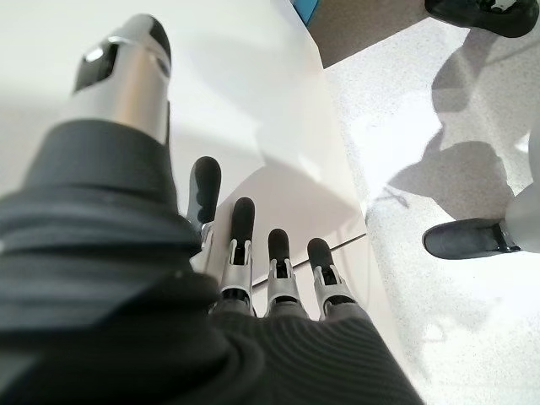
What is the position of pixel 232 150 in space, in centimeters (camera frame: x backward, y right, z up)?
(-18.2, -1.5, 2.5)

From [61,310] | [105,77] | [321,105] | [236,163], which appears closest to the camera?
[61,310]

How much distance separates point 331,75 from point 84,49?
0.608 meters

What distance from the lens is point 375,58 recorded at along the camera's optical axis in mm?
587

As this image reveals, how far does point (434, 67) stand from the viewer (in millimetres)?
533

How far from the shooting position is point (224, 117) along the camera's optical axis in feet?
0.607

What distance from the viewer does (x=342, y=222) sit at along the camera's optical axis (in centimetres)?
37.7

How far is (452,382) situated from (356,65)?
629mm

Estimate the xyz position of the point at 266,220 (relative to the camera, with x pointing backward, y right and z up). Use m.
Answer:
(-0.194, 0.009, -0.024)

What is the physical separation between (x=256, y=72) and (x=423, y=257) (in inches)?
18.28

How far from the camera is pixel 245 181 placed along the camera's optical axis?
18.6 centimetres

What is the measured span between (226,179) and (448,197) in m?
0.499

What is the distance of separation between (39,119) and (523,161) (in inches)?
24.81

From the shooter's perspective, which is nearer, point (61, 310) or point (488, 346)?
point (61, 310)

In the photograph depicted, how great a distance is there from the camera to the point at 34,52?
0.303 feet

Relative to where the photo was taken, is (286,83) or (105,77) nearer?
(105,77)

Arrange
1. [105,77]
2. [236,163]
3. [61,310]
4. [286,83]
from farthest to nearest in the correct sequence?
[286,83], [236,163], [105,77], [61,310]

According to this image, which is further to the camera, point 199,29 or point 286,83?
point 286,83

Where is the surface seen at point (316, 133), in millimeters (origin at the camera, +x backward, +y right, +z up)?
(-394, 93, 80)

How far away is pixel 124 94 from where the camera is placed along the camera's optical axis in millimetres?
65

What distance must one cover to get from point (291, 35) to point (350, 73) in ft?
0.819

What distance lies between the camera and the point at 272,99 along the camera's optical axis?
0.892 feet

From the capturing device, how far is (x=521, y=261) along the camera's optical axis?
1.442 feet
